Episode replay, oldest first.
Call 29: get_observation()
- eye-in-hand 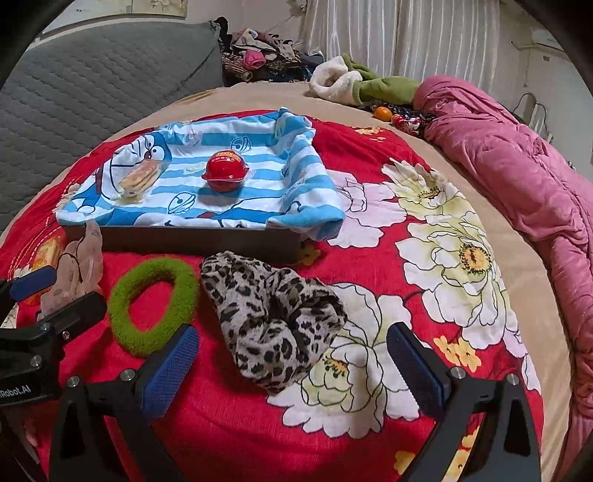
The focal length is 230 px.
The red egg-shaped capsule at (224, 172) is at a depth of 22.2 centimeters.
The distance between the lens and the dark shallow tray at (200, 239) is 17.6 centimeters.
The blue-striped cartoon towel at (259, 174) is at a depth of 27.6 centimeters.
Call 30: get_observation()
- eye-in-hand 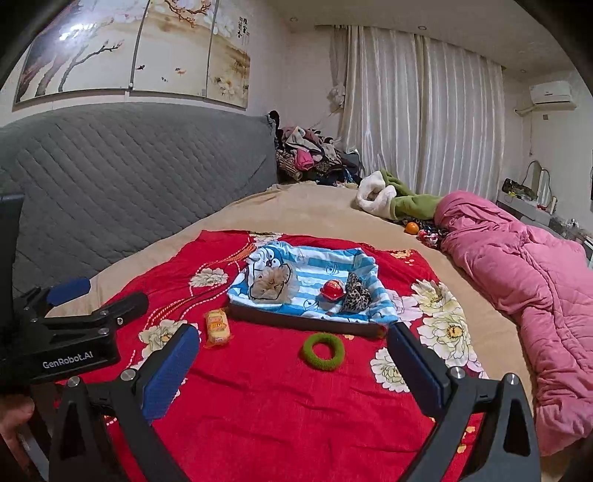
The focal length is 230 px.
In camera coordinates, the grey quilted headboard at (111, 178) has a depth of 55.5 centimeters.
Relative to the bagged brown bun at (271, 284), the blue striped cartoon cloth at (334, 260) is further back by 11.5 centimeters.
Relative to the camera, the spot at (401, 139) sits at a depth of 216.2 centimeters.
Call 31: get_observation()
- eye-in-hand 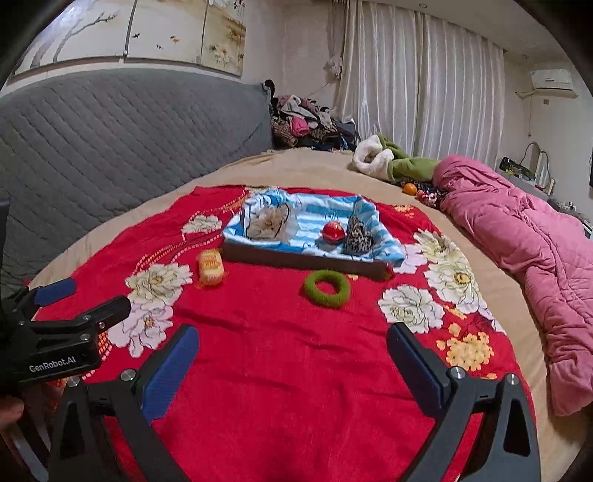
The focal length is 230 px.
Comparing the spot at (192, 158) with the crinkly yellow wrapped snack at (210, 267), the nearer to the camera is the crinkly yellow wrapped snack at (210, 267).
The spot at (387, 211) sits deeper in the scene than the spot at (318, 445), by 41.7 centimeters.
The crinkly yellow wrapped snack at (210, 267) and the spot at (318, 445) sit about 29.7 centimeters from each other.
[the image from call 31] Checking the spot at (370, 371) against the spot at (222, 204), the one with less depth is the spot at (370, 371).
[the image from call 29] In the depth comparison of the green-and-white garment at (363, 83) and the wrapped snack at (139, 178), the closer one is the wrapped snack.
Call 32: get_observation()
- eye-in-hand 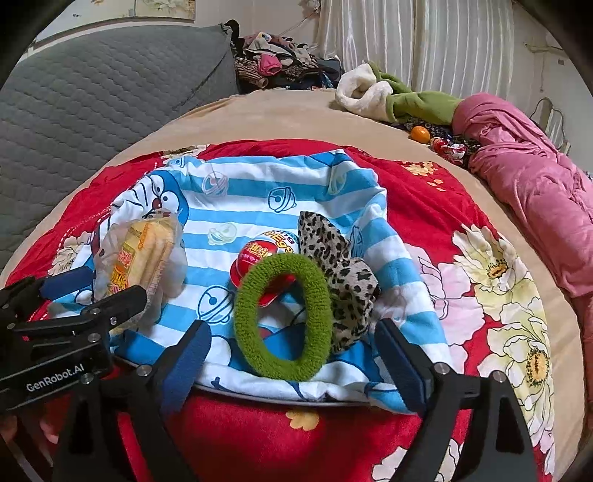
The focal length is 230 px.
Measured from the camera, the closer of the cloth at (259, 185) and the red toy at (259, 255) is the red toy.
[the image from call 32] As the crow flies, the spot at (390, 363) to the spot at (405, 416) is 7.7 centimeters.
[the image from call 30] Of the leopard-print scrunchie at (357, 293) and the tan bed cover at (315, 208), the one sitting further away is the tan bed cover.
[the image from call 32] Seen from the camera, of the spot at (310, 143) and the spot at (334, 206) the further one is the spot at (310, 143).
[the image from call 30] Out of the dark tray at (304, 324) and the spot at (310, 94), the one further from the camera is the spot at (310, 94).
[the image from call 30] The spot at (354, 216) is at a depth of 109.4 centimeters.
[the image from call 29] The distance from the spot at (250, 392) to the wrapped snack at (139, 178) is 28.7 centimeters.
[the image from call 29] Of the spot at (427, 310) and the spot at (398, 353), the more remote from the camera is the spot at (427, 310).
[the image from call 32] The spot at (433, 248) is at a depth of 22.9 centimeters.
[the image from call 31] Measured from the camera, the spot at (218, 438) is 15.5 centimeters away.
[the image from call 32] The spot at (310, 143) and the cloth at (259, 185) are 13.0 centimeters apart.
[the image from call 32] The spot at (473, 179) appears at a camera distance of 39.5 centimeters.
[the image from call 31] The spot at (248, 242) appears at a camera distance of 40.1 centimeters.
